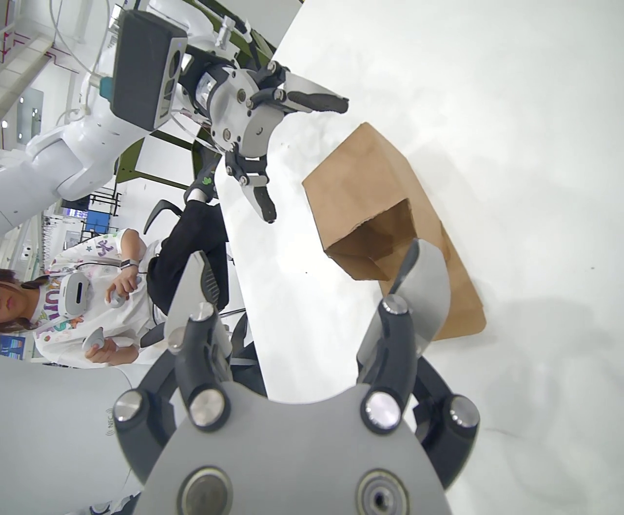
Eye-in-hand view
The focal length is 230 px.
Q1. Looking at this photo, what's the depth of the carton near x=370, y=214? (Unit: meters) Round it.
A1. 0.17 m

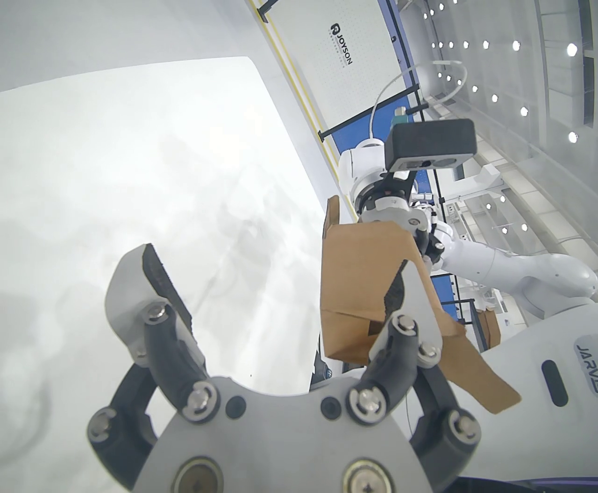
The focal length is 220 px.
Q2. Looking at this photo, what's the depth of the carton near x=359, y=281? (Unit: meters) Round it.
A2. 0.17 m

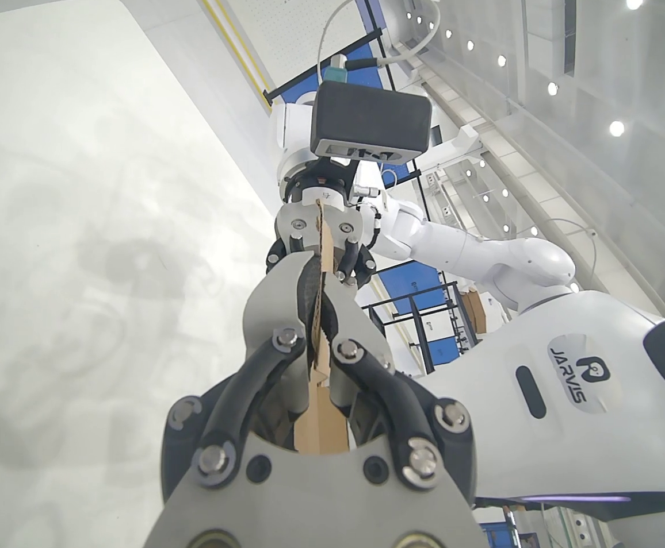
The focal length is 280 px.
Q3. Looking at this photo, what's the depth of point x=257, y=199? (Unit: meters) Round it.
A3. 0.66 m

